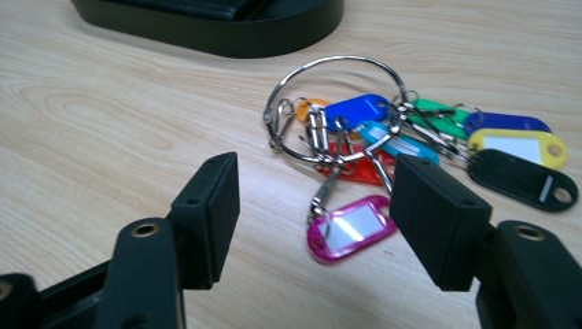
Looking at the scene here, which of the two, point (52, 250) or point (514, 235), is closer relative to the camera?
point (514, 235)

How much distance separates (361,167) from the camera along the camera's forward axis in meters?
0.159

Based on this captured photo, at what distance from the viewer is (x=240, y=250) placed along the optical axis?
141 mm

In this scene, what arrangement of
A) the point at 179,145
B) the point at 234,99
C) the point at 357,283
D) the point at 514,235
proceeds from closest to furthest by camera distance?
the point at 514,235 < the point at 357,283 < the point at 179,145 < the point at 234,99

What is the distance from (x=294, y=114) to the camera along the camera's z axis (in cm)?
19.2

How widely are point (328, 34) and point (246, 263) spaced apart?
0.648 ft

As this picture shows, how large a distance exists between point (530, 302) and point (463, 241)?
0.069 ft

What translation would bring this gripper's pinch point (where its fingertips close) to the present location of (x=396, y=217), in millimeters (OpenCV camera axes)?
(26, 11, -14)

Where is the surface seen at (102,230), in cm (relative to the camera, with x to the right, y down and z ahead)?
(-9.6, 3.4, 15.2)

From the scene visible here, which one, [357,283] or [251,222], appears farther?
[251,222]

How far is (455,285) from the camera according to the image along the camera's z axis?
0.243 feet

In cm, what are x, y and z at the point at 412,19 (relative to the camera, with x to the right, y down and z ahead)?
(10.6, -12.5, 25.7)

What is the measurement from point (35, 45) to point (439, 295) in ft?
1.213

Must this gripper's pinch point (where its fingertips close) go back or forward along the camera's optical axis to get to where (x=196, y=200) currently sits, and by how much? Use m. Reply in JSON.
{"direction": "back", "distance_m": 0.040}

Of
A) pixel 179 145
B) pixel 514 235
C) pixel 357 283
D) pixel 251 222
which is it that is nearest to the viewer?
pixel 514 235

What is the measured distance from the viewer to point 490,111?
185mm

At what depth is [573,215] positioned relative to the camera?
0.141 metres

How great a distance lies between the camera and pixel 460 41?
23.3cm

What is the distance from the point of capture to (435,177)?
83 mm

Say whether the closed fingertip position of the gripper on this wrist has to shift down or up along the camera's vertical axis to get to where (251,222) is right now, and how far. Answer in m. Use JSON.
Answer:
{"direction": "down", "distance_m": 0.023}

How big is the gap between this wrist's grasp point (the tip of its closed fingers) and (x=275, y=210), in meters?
0.046

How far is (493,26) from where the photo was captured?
243 millimetres

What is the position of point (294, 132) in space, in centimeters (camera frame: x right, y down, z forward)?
(0.2, -2.0, 18.4)

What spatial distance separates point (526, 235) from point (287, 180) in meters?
0.112

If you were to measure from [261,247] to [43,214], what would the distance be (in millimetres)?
123

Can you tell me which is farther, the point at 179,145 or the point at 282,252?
the point at 179,145

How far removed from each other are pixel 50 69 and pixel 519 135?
342 millimetres
